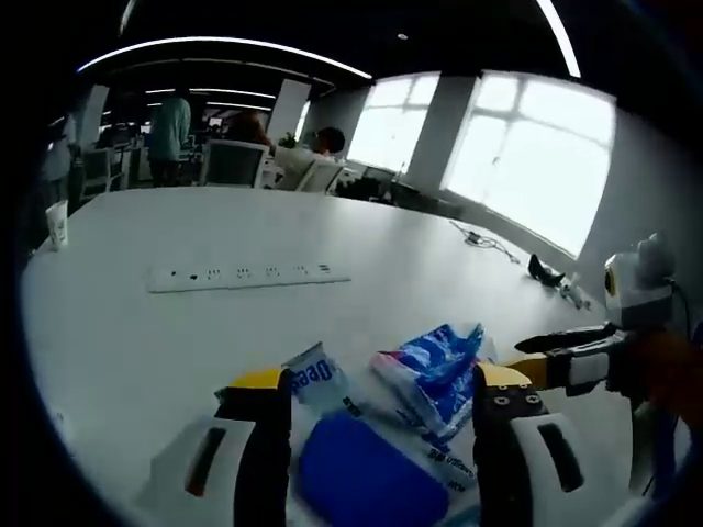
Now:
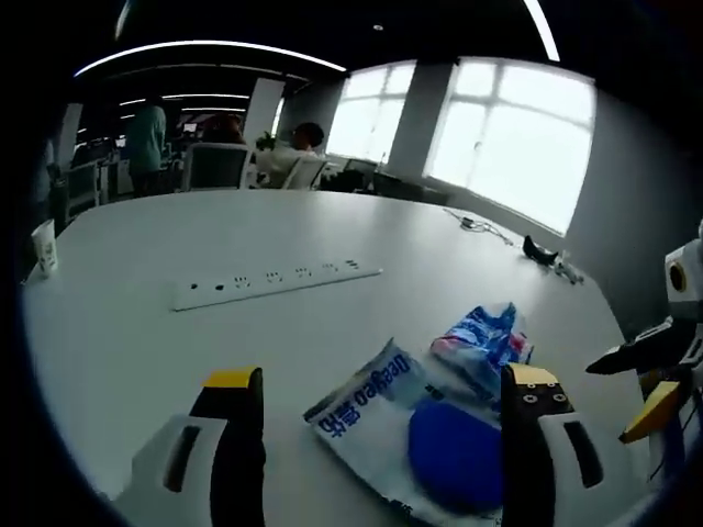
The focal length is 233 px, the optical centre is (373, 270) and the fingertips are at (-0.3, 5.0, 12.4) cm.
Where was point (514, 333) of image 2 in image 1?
[481, 357]
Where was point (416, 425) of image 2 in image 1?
[316, 437]
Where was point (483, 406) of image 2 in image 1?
[411, 432]
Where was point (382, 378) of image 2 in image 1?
[296, 379]
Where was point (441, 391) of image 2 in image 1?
[358, 407]
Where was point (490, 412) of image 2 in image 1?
[414, 440]
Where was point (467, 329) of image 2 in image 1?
[422, 348]
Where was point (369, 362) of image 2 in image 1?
[287, 362]
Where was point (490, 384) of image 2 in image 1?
[423, 410]
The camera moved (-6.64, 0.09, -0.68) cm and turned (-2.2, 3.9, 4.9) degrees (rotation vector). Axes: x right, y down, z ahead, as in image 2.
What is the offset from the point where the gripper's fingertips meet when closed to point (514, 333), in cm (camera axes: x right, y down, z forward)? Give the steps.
Match in image 1: (481, 357)
Lens distortion: too large to triangulate
Depth by eye ≈ 25.3 cm
Right of the camera ≈ 18.1 cm
Down from the camera ≈ 8.0 cm
Offset = (right, down, depth) - fingertips = (18.1, 8.0, 25.3) - (-0.3, 5.0, 12.4) = (18.4, 3.0, 12.9) cm
Between the fingers? no
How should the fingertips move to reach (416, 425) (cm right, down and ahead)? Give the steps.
Match in image 1: (316, 437)
Lens distortion: too large to triangulate
Depth by eye ≈ 13.2 cm
Right of the camera ≈ 2.9 cm
Down from the camera ≈ 10.6 cm
Offset = (right, down, depth) - fingertips = (2.9, 10.6, 13.2) - (-0.3, 5.0, 12.4) = (3.2, 5.6, 0.8) cm
Between the fingers? no
